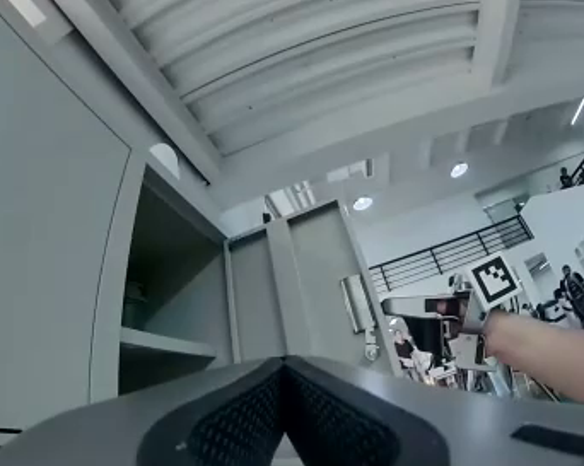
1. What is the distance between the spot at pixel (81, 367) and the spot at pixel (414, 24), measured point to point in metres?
Roughly 1.76 metres
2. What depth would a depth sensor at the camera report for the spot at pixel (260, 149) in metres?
Roughly 1.60 metres
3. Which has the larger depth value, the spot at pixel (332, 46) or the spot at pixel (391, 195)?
The spot at pixel (391, 195)
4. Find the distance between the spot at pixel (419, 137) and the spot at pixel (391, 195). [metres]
Roughly 5.59 metres
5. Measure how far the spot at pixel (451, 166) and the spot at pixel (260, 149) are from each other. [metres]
Roughly 6.39 metres
